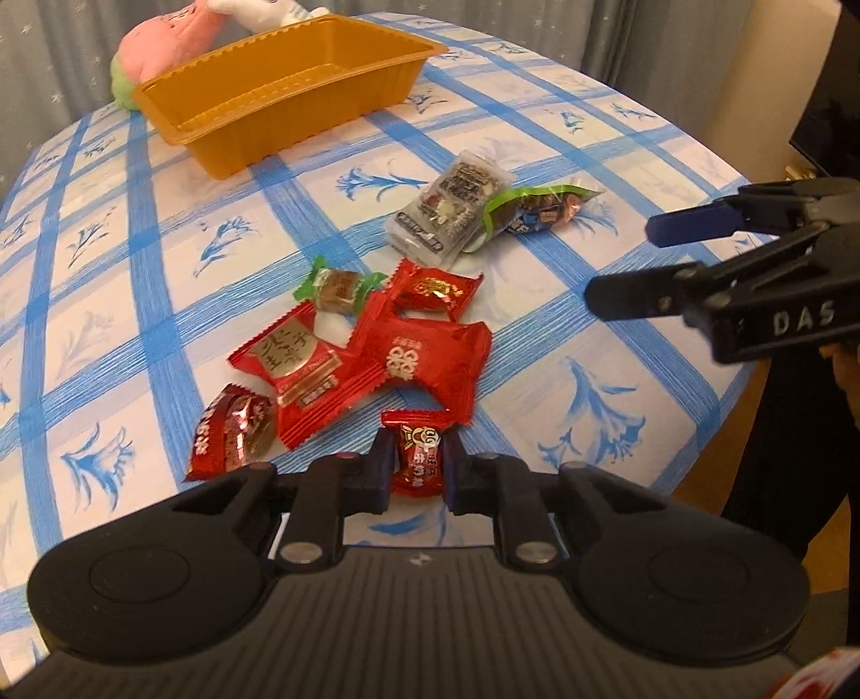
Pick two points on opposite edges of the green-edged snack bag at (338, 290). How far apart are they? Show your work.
Actual size ≈ 2.3 cm
Edge pixels: (332, 311), (344, 270)
Size in the image = √((344 - 332)² + (311 - 270)²) = 43 px
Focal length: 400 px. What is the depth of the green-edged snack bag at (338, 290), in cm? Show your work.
Distance from the camera = focal length · actual size / size in the image = 400 · 2.3 / 43 = 21.4 cm
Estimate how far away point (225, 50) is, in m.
0.322
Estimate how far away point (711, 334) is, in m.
0.095
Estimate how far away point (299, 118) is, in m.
0.286
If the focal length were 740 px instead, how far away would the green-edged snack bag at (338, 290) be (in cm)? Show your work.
Distance from the camera = focal length · actual size / size in the image = 740 · 2.3 / 43 = 39.6 cm
